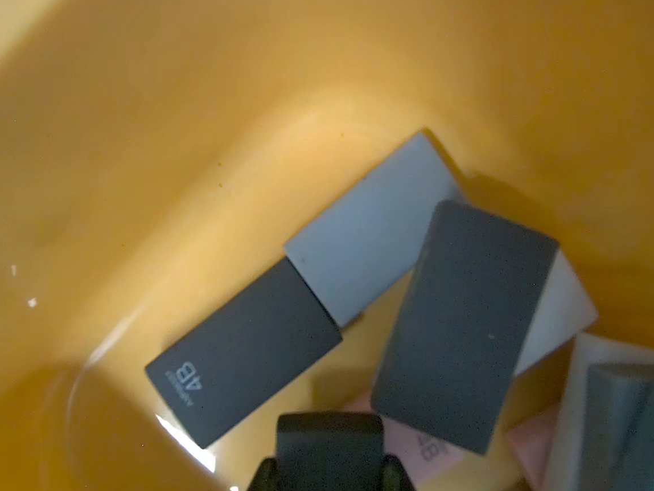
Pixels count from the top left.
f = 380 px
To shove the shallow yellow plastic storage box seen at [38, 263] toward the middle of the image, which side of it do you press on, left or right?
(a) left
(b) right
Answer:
(a)
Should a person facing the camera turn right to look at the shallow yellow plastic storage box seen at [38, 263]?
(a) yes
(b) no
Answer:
(a)
